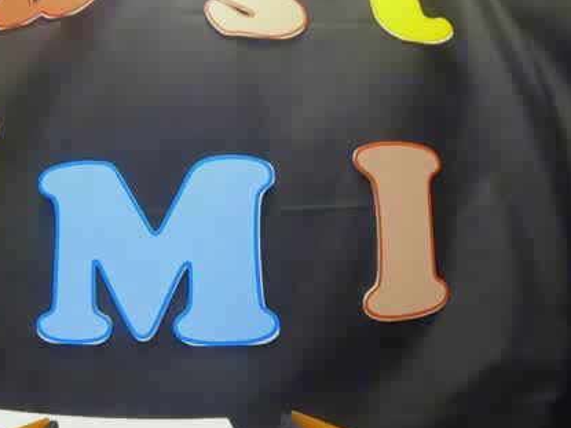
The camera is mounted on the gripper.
1. From where this photo was taken, how far away is pixel 321,105, in inches? No need to be exact. Return JSON.
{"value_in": 26}
2. Which is the closer of the two, pixel 368,109 or pixel 48,189? Return JSON.
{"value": "pixel 48,189"}
3. Report the depth value at pixel 172,263. (in inches) No need to be exact. Return JSON.
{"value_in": 22}
4. Find the distance between pixel 504,324 and the camera. (in inches) No need to be exact. Return JSON.
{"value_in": 25}
5. Pixel 241,339 is how far from the camera, in inches? No need to be exact. Return JSON.
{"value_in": 22}
6. i need the depth for pixel 84,114
(in inches) No need to be exact. Return JSON.
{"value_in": 23}
